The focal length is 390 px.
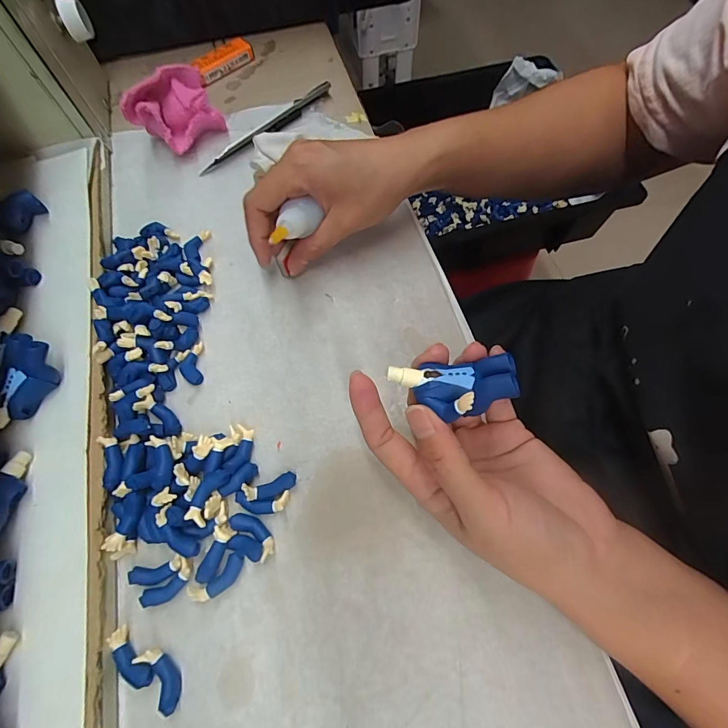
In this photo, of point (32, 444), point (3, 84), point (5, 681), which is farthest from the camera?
point (3, 84)

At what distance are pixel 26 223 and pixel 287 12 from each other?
31.5 centimetres

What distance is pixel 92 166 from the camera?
0.297 meters

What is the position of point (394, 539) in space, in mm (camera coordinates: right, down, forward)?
(16, 95, 212)

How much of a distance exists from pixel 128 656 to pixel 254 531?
0.077 metres

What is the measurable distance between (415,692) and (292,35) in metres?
0.537

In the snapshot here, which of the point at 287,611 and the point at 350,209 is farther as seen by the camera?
the point at 350,209

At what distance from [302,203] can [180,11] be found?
0.959ft

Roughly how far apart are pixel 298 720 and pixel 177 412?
6.74 inches

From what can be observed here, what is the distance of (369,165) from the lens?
235 millimetres

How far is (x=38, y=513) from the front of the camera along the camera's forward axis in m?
0.207

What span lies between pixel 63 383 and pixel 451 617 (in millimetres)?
255

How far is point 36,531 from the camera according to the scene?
0.204 m

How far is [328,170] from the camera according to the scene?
228mm

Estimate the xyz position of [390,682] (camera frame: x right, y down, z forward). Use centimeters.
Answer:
(1.2, 15.1, 18.7)

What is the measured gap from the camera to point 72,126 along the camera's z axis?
304 mm

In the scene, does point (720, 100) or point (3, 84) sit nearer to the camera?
point (720, 100)

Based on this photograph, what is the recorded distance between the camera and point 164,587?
0.202m

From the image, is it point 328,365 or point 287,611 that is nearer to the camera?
point 287,611

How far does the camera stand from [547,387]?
11.48 inches

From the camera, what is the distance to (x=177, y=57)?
394 mm

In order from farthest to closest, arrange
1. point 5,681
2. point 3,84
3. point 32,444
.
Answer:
point 3,84 → point 32,444 → point 5,681

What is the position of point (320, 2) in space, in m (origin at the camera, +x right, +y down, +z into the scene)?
(-0.042, -0.350, 0.382)
